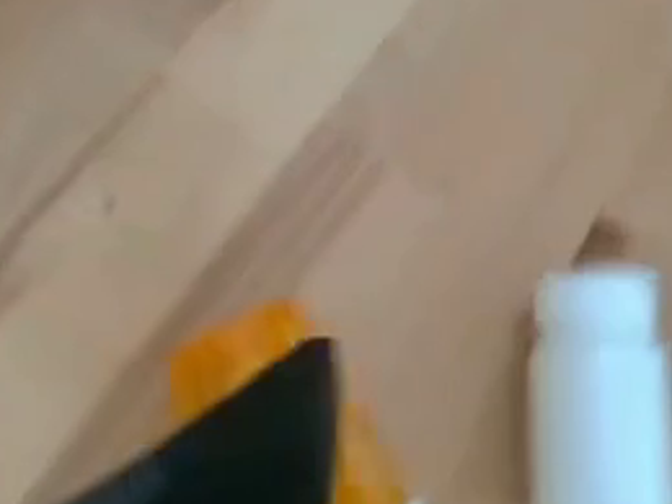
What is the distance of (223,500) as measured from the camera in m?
0.068

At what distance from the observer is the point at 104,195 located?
244 mm

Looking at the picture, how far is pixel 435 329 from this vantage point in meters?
0.254

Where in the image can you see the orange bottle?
(236, 352)

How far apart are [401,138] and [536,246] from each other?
0.056m

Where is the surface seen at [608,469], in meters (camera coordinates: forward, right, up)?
(0.231, 0.077, -0.061)

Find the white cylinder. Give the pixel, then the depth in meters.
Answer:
(598,396), 0.238 meters

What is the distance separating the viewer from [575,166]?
0.280 m

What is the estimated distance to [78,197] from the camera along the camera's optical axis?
0.794 ft

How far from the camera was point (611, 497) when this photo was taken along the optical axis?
229 millimetres

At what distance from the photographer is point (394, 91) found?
0.272m

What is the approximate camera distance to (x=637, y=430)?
232mm

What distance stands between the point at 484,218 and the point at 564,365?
0.054m

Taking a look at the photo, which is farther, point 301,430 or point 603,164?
point 603,164

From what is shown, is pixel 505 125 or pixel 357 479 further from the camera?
pixel 505 125

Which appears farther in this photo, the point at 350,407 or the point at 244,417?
the point at 350,407

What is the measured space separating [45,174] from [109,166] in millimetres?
17

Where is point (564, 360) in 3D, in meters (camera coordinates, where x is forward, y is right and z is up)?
(0.243, 0.068, -0.032)
